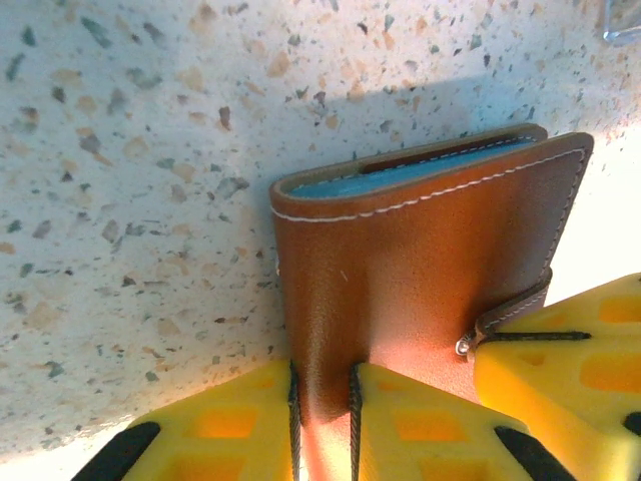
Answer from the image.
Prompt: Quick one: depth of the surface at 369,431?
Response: 0.062 m

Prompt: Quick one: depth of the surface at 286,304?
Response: 0.074 m

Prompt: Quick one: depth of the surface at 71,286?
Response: 0.063 m

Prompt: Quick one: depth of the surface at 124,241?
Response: 0.064 m

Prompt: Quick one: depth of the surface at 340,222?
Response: 0.063 m

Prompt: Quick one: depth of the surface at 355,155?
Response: 0.079 m

